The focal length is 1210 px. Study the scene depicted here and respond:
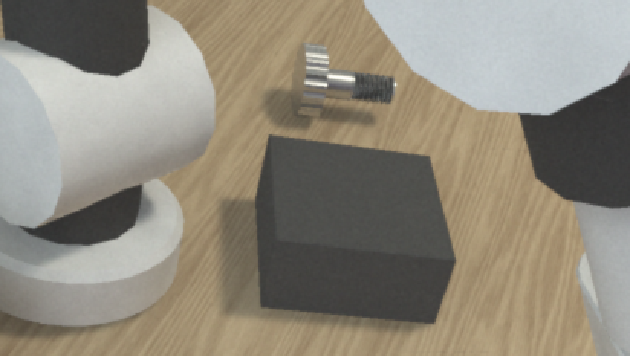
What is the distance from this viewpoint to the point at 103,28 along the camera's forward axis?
0.543m

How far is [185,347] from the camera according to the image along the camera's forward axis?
602 mm

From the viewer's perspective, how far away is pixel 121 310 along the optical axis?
0.601m

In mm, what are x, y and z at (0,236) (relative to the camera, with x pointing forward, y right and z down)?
(590, -149, 28)

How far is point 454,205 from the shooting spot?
0.752 m

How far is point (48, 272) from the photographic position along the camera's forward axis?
57.7 centimetres

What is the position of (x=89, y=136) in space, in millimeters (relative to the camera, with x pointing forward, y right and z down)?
(541, -98, -18)

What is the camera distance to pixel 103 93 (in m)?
0.548

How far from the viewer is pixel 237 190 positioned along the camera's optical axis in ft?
2.362

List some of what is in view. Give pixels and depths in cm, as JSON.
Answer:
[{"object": "bolt", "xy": [332, 83], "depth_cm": 78.8}, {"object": "box", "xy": [350, 231], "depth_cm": 62.9}]

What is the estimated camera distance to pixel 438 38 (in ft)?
0.900
